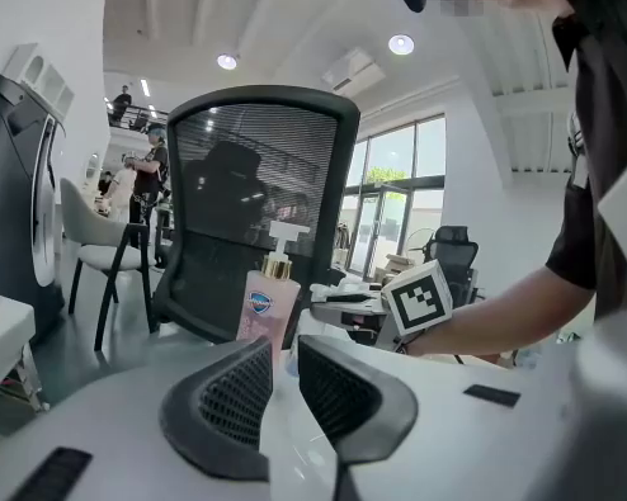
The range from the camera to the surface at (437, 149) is 375.9 cm.
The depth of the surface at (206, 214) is 43.7 cm.
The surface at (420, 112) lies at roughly 376.3 cm from the camera.
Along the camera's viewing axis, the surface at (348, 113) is 29.4 cm out.
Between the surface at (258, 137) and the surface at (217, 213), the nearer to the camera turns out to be the surface at (258, 137).
